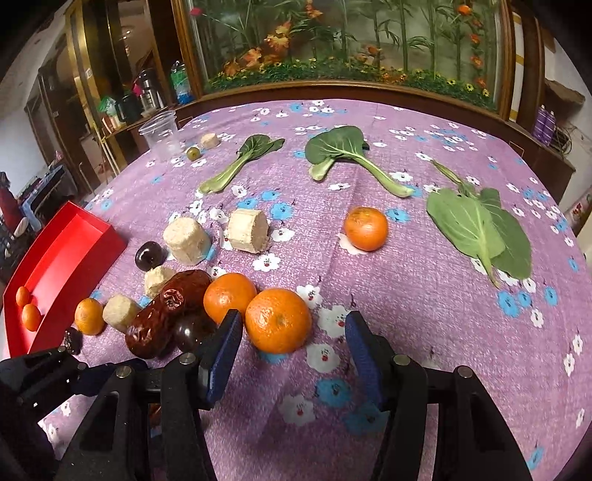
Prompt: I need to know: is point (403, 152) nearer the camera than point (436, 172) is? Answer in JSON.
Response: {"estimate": false}

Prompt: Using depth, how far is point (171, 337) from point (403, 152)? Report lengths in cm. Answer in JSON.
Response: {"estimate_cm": 34.6}

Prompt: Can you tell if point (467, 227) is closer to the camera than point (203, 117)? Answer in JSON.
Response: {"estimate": true}

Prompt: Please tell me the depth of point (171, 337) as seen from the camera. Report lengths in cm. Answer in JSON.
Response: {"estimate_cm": 12.3}

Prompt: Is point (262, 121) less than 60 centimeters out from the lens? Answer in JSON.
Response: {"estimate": true}

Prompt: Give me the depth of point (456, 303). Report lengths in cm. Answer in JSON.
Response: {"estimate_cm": 13.0}

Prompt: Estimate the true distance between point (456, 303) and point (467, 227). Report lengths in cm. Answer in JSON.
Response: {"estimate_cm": 7.8}

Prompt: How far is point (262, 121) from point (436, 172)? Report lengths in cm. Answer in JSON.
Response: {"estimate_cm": 34.3}

